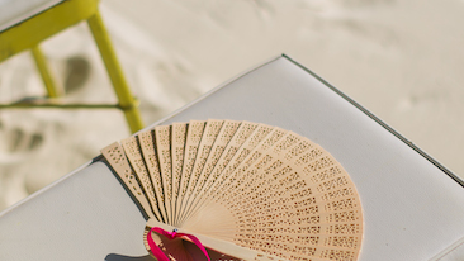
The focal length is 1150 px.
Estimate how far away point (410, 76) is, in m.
2.013
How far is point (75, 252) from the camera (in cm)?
121.0
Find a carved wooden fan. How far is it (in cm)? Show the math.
Pixel: (246, 195)
Edges: (107, 147), (360, 238)
Size in the image = √((360 - 107)² + (238 - 147)²) = 269 px
True size ≈ 28.8 cm
Depth = focal length × true size / size in the image = 1150 × 28.8 / 269 = 123.1 cm
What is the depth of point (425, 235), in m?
1.177
